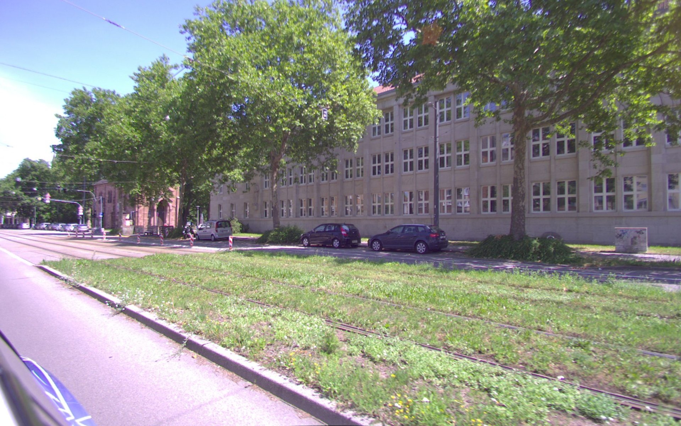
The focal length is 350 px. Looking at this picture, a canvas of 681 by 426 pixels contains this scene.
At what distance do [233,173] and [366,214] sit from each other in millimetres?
13851

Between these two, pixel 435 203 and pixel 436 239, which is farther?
pixel 435 203

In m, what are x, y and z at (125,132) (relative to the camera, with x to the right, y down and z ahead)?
(-18.10, -6.62, 30.54)

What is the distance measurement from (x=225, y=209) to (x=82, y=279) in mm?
42449

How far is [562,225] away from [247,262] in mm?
20067

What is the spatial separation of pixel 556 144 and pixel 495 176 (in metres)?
4.08

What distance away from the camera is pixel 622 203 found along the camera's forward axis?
65.7 ft

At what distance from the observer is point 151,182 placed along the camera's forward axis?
5194cm

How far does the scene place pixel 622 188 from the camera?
20.1 m

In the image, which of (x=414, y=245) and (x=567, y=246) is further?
(x=414, y=245)

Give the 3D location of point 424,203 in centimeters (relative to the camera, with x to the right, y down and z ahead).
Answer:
(843, -75, 3335)

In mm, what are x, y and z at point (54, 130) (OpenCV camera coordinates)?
(-35736, -10118, 45053)

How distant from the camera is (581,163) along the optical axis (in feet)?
69.5

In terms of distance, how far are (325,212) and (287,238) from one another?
40.2ft

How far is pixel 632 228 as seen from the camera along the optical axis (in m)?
15.7

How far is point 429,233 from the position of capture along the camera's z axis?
16697mm

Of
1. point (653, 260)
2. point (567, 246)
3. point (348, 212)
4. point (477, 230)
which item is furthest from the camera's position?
point (348, 212)

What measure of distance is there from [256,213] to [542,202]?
3120 centimetres

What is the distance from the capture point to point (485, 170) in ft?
83.1

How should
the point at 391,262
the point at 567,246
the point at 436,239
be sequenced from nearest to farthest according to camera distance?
the point at 391,262, the point at 567,246, the point at 436,239

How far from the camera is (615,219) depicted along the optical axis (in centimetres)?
2002

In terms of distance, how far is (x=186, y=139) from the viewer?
23.9 metres

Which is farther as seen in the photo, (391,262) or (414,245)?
(414,245)
